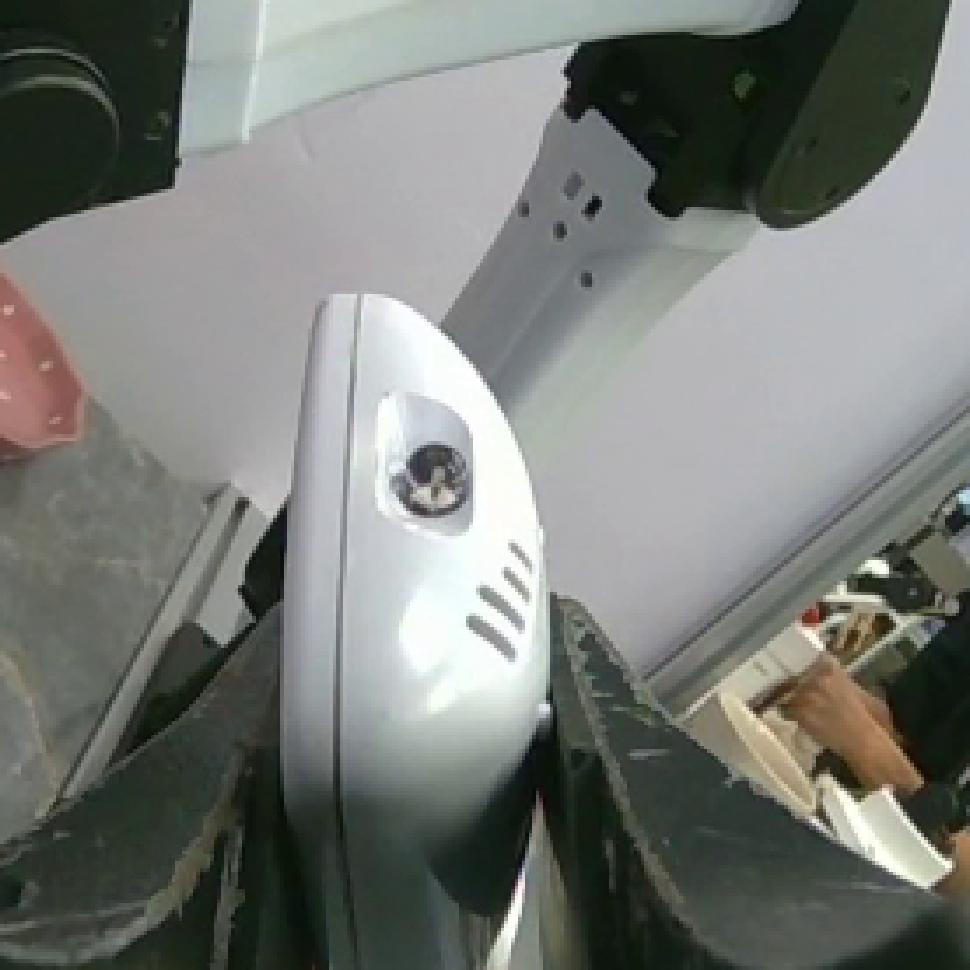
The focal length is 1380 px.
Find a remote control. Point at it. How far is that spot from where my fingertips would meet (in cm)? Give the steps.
Where the fingertips would meet: at (427, 624), depth: about 14.9 cm
Remote control: at (400, 653), depth: about 10.0 cm
Ahead = object depth - fingertip depth = 10.0 - 14.9 = -4.9 cm
Right of the fingertips: about -0.1 cm
Down from the fingertips: about -0.4 cm
Distance = sqrt(ahead^2 + right^2 + down^2) = sqrt((-4.9)^2 + (-0.1)^2 + (-0.4)^2) = 4.9 cm
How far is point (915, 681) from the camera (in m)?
1.75
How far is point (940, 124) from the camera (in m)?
0.81
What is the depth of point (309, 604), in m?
0.10
